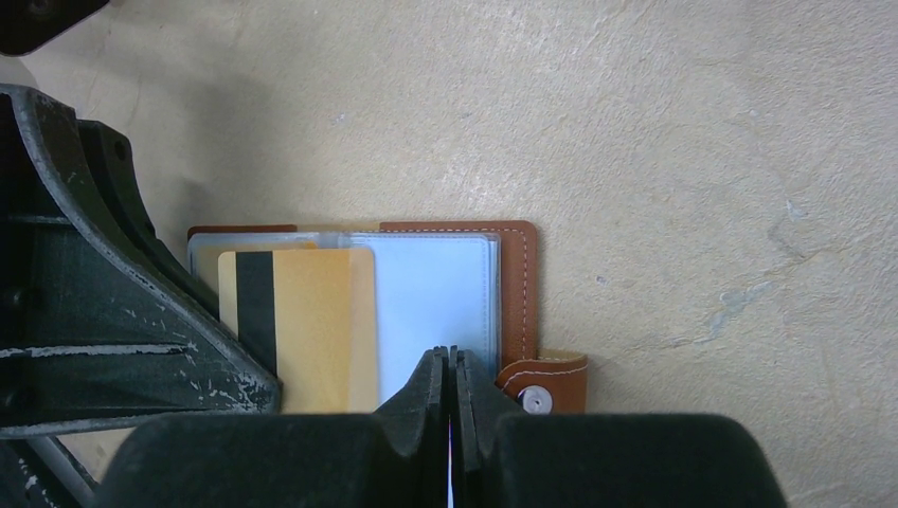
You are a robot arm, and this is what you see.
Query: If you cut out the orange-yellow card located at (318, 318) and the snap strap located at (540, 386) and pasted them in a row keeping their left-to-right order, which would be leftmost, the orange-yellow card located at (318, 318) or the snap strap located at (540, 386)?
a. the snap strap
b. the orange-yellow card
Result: b
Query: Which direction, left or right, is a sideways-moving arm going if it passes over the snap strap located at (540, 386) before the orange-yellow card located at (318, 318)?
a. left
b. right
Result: a
